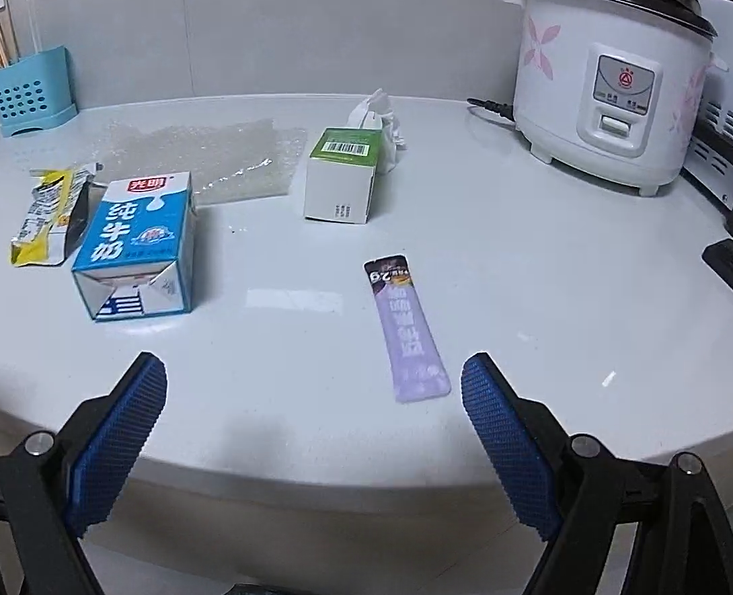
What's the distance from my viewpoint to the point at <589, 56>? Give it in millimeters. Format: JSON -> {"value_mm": 296}
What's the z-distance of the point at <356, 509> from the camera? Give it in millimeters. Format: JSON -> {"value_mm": 181}
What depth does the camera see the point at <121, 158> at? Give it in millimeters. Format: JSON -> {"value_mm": 366}
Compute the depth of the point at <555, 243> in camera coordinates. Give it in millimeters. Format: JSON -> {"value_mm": 302}
